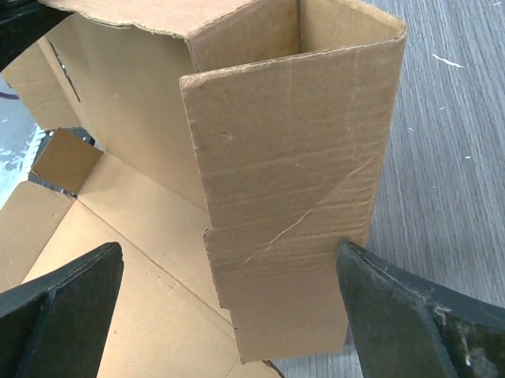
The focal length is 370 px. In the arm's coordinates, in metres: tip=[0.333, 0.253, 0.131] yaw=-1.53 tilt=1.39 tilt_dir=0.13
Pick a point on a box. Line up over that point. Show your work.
Box: pixel (234, 95)
Spot straight below the gripper: (225, 248)
Offset right in the image ≈ 0.030 m
Offset up in the image ≈ 0.019 m
Image right, in the arm's axes = (cos(yaw), sin(yaw)) = (cos(-1.53), sin(-1.53)) = (0.041, -0.999)
Image up, in the arm's axes = (-sin(yaw), cos(yaw)) = (0.999, 0.041)
Move = offset right × image right + offset up × image up = 0.030 × (0.041, -0.999) + 0.019 × (0.999, 0.041) = (0.020, -0.029) m
Goal = tip + move = (0.333, 0.253) + (0.020, -0.029) = (0.353, 0.224) m
Distance to move = √(0.020² + (-0.029)²) = 0.035 m
Lined up before moving (within 0.02 m)? 0.035 ≥ 0.02, so no
